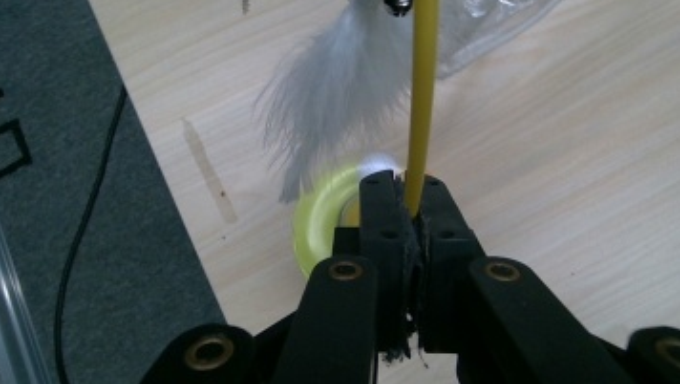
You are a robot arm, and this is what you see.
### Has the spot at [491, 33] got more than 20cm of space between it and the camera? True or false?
True

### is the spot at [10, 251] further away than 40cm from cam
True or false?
True

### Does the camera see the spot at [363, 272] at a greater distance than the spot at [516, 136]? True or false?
False

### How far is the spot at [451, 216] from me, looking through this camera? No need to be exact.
9cm

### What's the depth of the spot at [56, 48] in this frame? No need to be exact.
104cm

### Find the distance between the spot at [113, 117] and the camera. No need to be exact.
100cm

